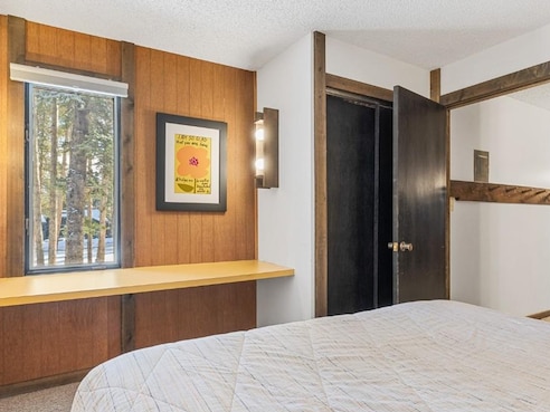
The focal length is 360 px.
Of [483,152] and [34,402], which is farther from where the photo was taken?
[483,152]

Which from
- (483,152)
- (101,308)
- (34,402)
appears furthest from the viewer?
(483,152)

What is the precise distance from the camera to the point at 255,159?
298 centimetres

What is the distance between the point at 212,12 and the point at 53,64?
3.85 feet

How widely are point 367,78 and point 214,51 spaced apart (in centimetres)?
125

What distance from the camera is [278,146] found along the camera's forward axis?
2.97 metres

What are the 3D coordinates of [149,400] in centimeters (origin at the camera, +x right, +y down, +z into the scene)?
(-32, 50, 90)

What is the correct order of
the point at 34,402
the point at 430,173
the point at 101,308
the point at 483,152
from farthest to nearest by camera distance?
1. the point at 483,152
2. the point at 430,173
3. the point at 101,308
4. the point at 34,402

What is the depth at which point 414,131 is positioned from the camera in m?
2.87

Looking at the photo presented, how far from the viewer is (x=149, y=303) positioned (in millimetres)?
2724

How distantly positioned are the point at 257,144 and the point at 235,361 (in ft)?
6.81

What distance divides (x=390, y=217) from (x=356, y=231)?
392mm

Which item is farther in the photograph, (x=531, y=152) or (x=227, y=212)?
(x=531, y=152)

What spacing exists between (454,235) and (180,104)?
2710 mm

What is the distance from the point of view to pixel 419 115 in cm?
294

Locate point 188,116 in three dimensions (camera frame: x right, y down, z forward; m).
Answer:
(-0.71, -0.73, 2.93)

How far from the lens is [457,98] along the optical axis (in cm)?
322

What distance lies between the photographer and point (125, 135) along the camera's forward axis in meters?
2.65

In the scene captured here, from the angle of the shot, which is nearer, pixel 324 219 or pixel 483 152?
pixel 324 219

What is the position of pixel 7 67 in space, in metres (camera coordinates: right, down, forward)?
(-1.76, -0.91, 2.27)

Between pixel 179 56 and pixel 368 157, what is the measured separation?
5.96ft

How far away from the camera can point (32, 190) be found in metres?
2.38

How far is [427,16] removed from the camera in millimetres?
2501
